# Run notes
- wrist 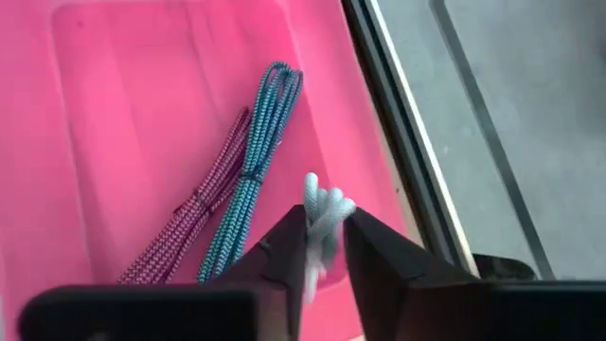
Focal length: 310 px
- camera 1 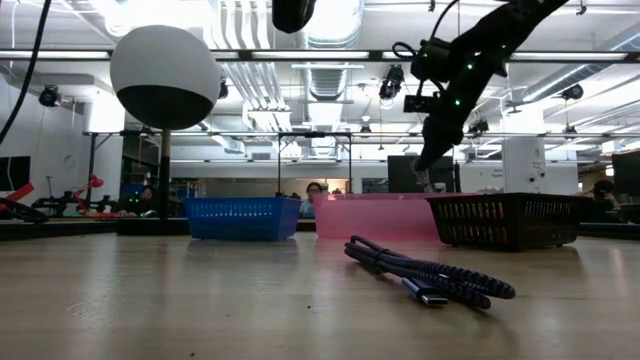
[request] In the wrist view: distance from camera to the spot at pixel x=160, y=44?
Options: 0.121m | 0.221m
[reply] 0.221m
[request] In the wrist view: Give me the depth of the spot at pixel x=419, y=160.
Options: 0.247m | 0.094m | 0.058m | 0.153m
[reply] 0.247m
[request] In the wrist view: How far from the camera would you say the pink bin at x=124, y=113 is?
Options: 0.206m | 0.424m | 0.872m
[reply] 0.206m
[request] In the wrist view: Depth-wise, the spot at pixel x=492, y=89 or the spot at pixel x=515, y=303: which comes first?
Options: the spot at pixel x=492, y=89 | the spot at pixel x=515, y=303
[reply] the spot at pixel x=515, y=303
